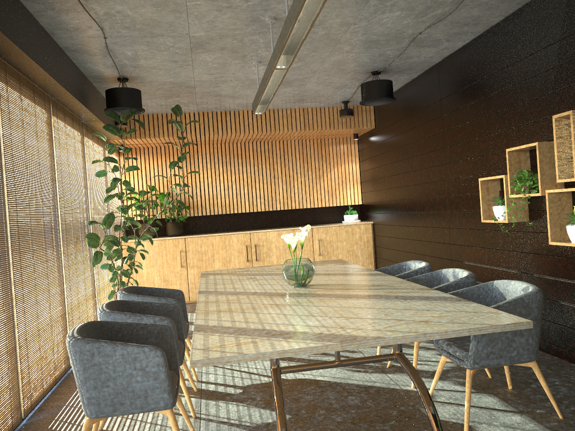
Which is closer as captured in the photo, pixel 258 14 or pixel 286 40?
pixel 286 40

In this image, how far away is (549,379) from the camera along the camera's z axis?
429cm

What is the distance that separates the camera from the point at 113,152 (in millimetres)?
7251

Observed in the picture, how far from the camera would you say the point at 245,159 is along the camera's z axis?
1020 cm

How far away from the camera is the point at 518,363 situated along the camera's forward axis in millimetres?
3528

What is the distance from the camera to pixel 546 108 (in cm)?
474

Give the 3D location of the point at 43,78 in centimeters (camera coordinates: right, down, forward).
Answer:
(-238, -133, 486)

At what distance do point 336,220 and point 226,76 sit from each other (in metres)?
4.80

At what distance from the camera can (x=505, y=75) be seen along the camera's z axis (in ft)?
17.5

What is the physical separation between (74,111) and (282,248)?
4687mm

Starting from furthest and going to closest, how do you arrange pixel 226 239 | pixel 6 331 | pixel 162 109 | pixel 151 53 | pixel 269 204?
pixel 269 204
pixel 226 239
pixel 162 109
pixel 151 53
pixel 6 331

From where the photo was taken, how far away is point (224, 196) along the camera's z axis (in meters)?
10.1

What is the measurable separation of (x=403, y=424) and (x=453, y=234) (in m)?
3.63

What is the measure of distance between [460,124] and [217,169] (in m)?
5.23

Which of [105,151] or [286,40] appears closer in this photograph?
[286,40]

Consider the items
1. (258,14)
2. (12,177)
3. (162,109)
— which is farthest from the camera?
(162,109)

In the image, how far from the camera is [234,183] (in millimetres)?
10156

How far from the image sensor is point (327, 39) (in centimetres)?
556

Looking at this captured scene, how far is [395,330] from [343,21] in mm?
3529

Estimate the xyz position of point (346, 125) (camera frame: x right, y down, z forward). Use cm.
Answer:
(111, -171, 942)

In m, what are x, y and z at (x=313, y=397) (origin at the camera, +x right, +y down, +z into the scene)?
(0.22, 1.56, 4.28)

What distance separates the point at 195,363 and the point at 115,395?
1.00 m

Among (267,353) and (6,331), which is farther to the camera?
(6,331)
